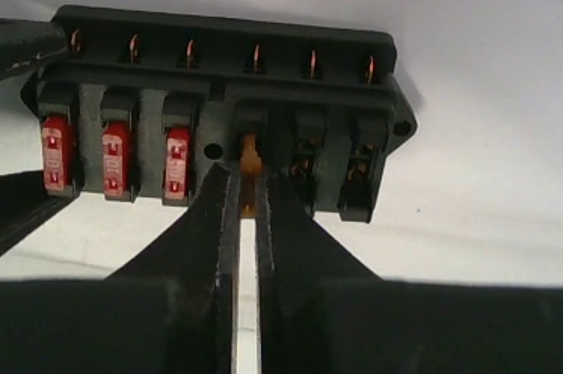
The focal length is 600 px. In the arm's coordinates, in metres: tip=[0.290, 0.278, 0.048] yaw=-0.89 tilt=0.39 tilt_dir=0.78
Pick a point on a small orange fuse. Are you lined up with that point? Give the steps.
Small orange fuse: at (249, 151)
Spot straight below the gripper: (245, 110)
Error right in the picture ≈ 0.003 m
Error up in the picture ≈ 0.007 m (measured parallel to the ground, though from here the point appears below the landing spot)
Picture right, in the arm's axes = (cos(yaw), sin(yaw)) = (cos(-0.89), sin(-0.89)) = (0.629, -0.777)
Picture up, in the arm's axes = (-sin(yaw), cos(yaw)) = (0.777, 0.629)
Move = error right × picture right + error up × picture up = 0.003 × (0.629, -0.777) + 0.007 × (0.777, 0.629) = (0.007, 0.002) m
Target = tip + move = (0.290, 0.278) + (0.007, 0.002) = (0.297, 0.280) m
Distance to move = √(0.007² + 0.002²) = 0.007 m
Lined up (within 0.02 m)? 0.007 < 0.02, so yes
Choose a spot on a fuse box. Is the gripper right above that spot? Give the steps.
Fuse box: at (225, 118)
Spot straight below the gripper: (245, 110)
Error right in the picture ≈ -0.003 m
Error up in the picture ≈ 0.012 m
Picture right, in the arm's axes = (cos(yaw), sin(yaw)) = (cos(-0.89), sin(-0.89)) = (0.629, -0.777)
Picture up, in the arm's axes = (-sin(yaw), cos(yaw)) = (0.777, 0.629)
Move = error right × picture right + error up × picture up = -0.003 × (0.629, -0.777) + 0.012 × (0.777, 0.629) = (0.007, 0.010) m
Target = tip + move = (0.290, 0.278) + (0.007, 0.010) = (0.297, 0.288) m
Distance to move = √(0.007² + 0.010²) = 0.012 m
Lined up (within 0.02 m)? 0.012 < 0.02, so yes
